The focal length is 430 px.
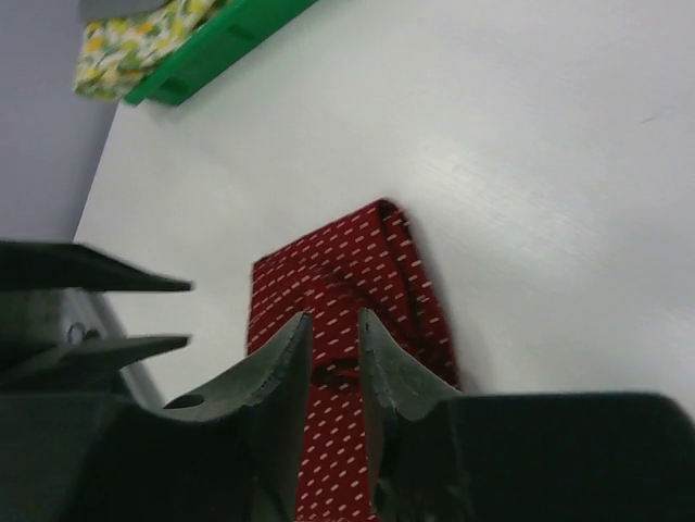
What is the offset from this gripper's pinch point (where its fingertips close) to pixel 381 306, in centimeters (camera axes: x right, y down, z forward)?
(3.0, 1.3, 17.8)

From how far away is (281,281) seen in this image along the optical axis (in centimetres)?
37.8

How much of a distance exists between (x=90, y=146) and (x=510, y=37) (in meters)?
0.657

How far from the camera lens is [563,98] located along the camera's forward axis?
10.79 inches

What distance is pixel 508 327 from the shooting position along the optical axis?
0.949 ft

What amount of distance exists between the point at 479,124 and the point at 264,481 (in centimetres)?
28.8

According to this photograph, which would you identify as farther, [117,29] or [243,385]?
[117,29]

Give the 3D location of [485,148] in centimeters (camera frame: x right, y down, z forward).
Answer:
(9.7, -8.2, 30.4)

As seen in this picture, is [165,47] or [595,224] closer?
[595,224]

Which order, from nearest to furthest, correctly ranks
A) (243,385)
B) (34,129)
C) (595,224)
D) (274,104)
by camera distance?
1. (243,385)
2. (595,224)
3. (274,104)
4. (34,129)

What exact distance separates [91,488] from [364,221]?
0.316 meters

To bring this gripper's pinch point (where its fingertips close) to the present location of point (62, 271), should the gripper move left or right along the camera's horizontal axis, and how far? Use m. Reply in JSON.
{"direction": "left", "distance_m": 0.140}

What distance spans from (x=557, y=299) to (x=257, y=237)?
292 mm

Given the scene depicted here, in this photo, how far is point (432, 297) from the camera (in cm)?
31.1

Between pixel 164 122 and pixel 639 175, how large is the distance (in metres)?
0.548

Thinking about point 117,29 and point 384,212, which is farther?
point 117,29

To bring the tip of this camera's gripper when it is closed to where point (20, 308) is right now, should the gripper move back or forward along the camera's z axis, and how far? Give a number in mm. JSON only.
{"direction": "forward", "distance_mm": 68}

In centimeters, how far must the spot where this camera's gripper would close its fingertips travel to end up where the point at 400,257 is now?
18.0

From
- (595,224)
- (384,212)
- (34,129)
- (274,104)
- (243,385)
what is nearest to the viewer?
(243,385)

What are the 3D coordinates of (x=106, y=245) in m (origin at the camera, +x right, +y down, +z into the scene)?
(-0.377, -0.029, 0.661)

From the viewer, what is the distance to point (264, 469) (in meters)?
0.080

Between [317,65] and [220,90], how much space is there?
0.152 m

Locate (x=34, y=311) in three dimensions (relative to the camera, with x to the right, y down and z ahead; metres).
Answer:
(-0.170, 0.025, 0.228)

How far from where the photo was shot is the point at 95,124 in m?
0.671

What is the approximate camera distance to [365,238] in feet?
1.119

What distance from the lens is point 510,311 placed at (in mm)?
289

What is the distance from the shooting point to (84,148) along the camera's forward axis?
2.233 ft
